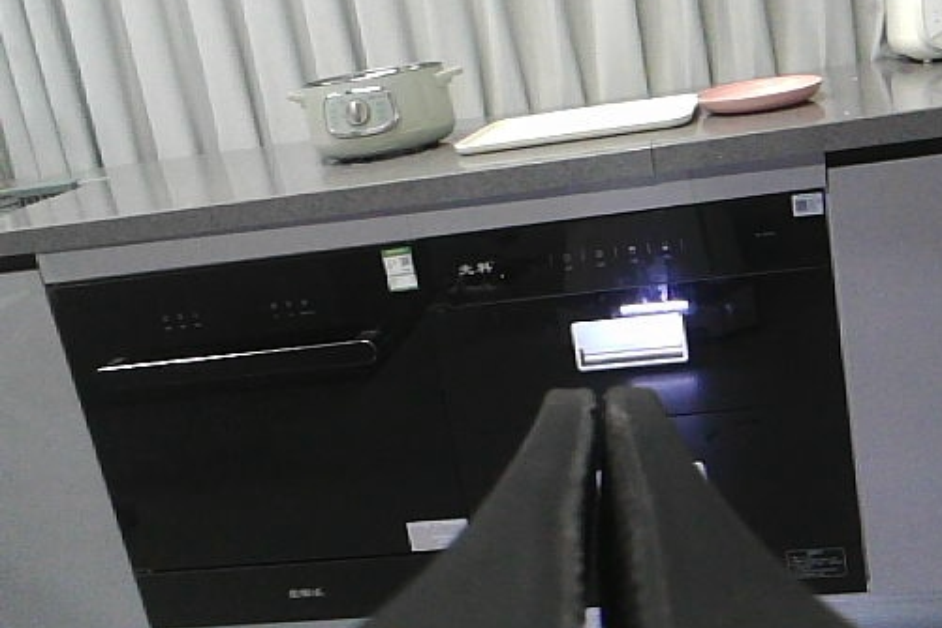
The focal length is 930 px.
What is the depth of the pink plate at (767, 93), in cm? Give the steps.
True size: about 17.5 cm
Opposite edges: (700, 103), (819, 86)
Size in the image = sqrt((819 - 700)^2 + (103 - 86)^2) = 120 px
Depth = focal length * true size / size in the image = 930 * 17.5 / 120 = 135.6 cm
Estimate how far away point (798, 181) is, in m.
1.238
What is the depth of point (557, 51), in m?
1.836
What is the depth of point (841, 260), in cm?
125.7
